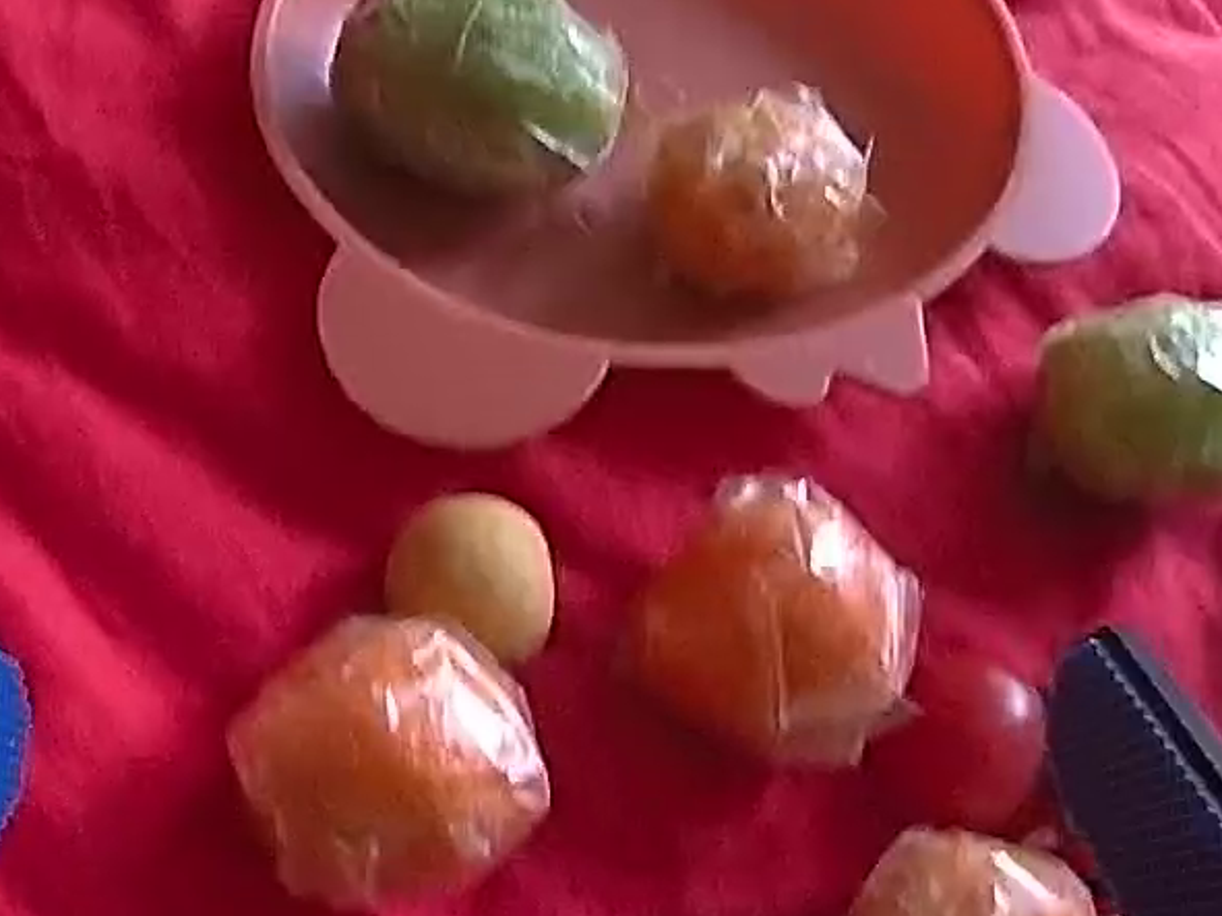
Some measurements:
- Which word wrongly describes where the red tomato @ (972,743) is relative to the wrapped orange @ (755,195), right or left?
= left
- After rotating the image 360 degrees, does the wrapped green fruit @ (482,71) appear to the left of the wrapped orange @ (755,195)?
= yes
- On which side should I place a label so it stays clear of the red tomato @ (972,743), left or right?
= left
